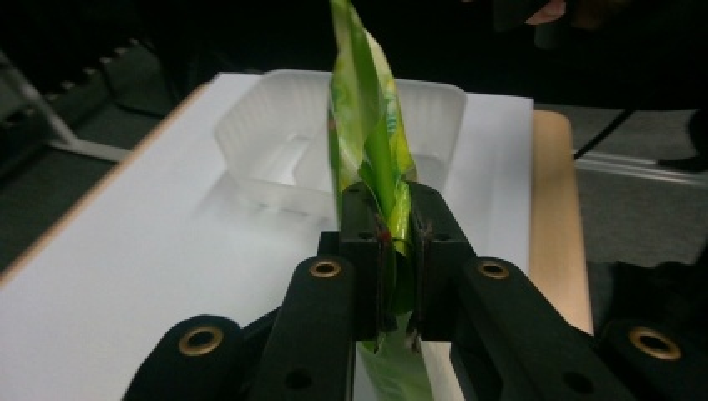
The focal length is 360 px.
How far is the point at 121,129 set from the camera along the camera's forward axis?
169.3cm

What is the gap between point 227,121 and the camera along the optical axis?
14.76 inches

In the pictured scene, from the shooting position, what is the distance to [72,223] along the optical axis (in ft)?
1.385

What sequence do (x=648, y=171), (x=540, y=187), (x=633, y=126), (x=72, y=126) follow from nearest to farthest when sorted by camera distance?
(x=540, y=187) < (x=648, y=171) < (x=633, y=126) < (x=72, y=126)

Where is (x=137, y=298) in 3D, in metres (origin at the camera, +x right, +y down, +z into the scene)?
(-0.208, 0.094, 0.346)

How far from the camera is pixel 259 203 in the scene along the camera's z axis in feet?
1.338

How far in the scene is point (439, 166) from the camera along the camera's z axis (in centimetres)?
42.3

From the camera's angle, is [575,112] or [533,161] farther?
[575,112]

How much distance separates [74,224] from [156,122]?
147.1 cm

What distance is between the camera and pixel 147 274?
36.4 centimetres

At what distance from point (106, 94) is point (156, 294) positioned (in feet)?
6.774

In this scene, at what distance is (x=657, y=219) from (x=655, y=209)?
44 mm

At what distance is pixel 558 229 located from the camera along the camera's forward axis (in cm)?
35.7

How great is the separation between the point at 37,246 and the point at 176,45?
4.090 feet

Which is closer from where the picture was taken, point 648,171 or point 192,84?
point 648,171

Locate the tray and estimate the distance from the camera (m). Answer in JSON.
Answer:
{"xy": [251, 132], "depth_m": 0.414}

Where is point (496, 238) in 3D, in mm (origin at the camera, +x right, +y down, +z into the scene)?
(139, 36, 352)

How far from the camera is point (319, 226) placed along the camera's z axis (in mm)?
384

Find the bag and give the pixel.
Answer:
(368,126)
